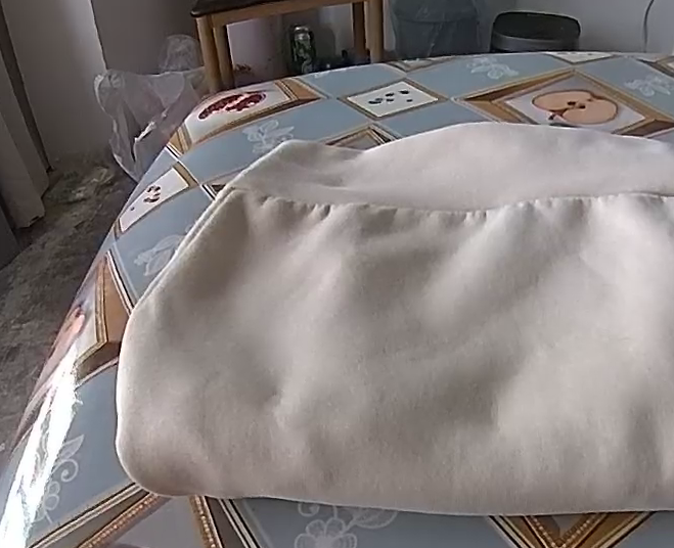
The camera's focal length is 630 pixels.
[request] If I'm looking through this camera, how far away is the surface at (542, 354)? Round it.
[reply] It's roughly 9 in from the lens.
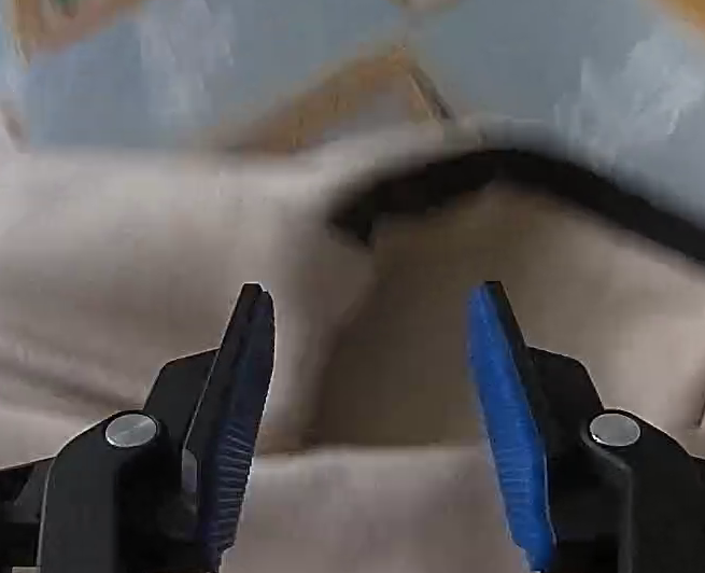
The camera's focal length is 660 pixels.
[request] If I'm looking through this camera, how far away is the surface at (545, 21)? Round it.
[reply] It's roughly 7 in from the lens.
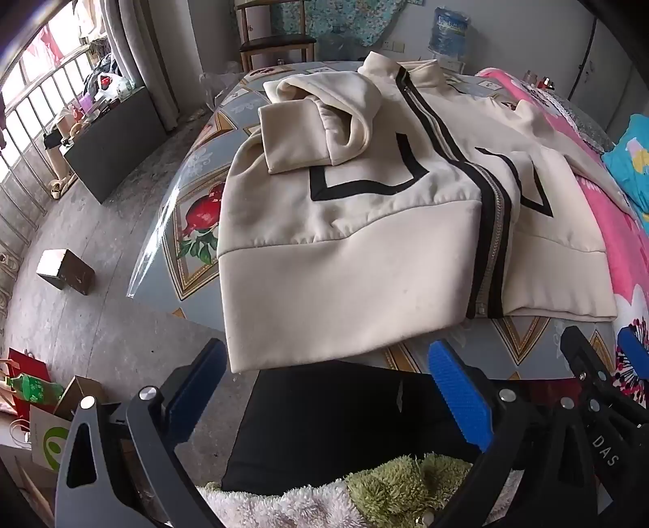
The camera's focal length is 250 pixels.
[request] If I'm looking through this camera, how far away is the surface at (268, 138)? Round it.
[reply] It's roughly 9 in from the lens.
